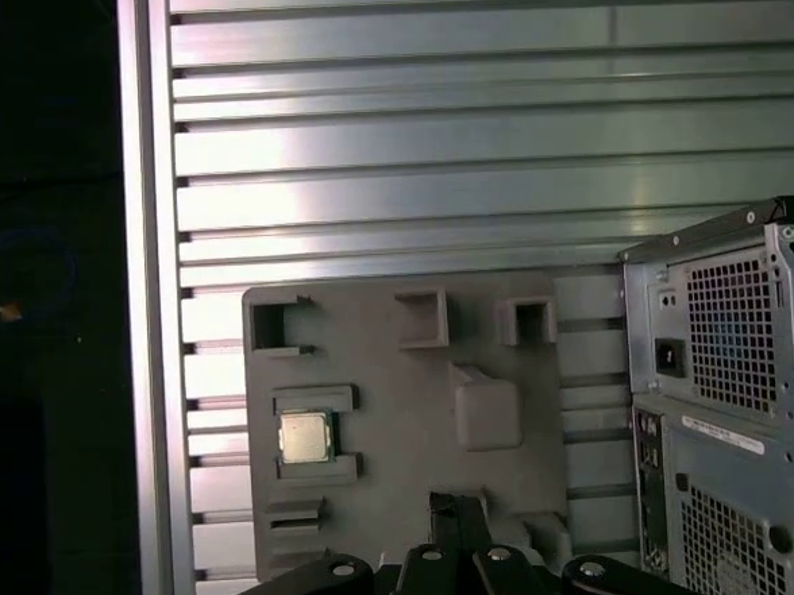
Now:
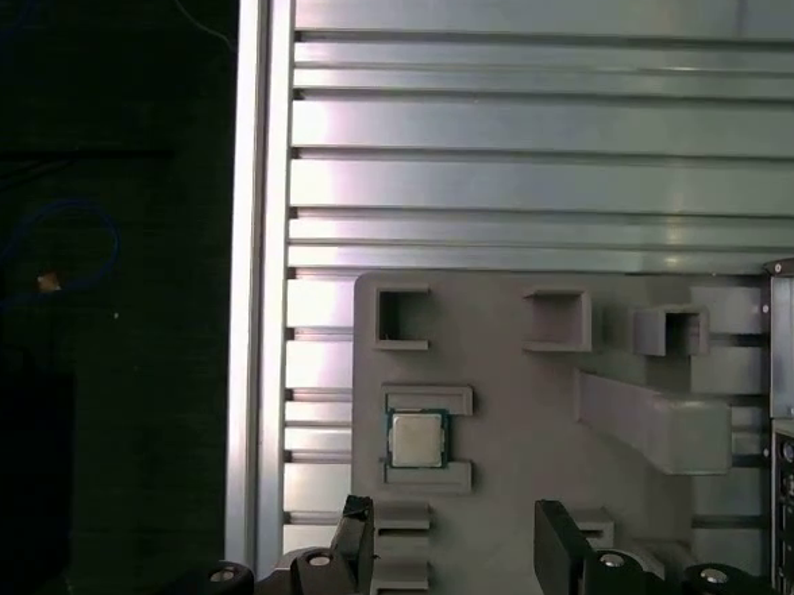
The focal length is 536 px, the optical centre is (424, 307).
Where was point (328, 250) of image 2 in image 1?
[221, 269]
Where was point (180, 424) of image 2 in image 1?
hidden
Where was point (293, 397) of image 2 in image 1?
[197, 406]
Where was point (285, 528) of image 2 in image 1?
[196, 528]
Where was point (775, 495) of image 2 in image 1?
[638, 464]
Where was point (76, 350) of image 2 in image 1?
[42, 376]
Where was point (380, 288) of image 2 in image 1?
[254, 302]
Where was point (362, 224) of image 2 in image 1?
[251, 243]
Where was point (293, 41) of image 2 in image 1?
[171, 78]
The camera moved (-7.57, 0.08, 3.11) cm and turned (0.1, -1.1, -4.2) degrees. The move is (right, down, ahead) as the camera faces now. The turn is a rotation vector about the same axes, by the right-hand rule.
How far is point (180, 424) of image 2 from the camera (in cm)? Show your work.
In image 1: hidden, so can't triangulate
Depth ≈ 119.1 cm
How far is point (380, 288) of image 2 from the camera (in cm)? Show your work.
In image 1: (254, 302)
Lens distortion: small
Corrected for the turn = (254, 302) rotated by (-0.1, 1.1, 4.2) degrees = (266, 291)
Shift in x = 266 - 380 = -114 px
Pixels from centre = 266 - 424 = -158 px
Depth = (focal length · move right - pixels from centre · move ahead) / shift = (536 · (-7.57) - (-158) · 3.11) / (-114) = (-4057.52 - (-491.38)) / (-114) = -3566.14 / (-114) = 31.3 cm
